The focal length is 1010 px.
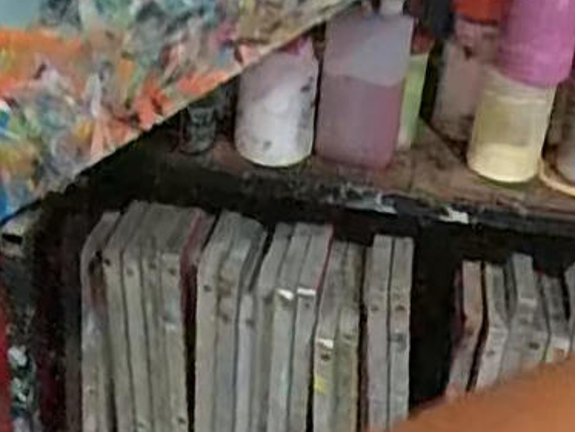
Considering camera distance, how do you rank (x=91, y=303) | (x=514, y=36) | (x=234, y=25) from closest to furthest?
1. (x=234, y=25)
2. (x=514, y=36)
3. (x=91, y=303)

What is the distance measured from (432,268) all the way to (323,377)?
0.21 metres

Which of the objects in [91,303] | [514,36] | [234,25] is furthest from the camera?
[91,303]

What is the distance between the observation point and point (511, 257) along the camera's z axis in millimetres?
1323

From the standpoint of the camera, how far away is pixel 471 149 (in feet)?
4.53

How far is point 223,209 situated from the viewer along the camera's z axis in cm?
131.1

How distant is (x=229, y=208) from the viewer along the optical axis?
52.30 inches

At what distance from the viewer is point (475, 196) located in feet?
4.16

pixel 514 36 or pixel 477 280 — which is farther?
pixel 477 280

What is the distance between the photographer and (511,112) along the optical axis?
124.9 centimetres

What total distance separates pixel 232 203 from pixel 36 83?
386 millimetres

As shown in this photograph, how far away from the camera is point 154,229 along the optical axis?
1.24m

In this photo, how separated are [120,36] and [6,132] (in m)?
0.17

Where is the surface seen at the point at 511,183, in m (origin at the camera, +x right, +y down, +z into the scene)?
(0.278, -0.040, 1.268)

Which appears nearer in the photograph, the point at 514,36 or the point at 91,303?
the point at 514,36

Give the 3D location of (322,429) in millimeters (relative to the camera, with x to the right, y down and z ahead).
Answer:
(44, 277, 1320)

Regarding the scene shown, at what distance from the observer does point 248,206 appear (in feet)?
4.33

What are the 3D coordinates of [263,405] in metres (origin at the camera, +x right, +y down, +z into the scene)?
(-0.031, 0.243, 1.301)

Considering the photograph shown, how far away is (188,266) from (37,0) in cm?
40.6

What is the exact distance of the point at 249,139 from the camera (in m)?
1.25

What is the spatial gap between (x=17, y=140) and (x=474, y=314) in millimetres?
629

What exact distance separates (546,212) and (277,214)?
34.0cm

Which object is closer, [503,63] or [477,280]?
[503,63]
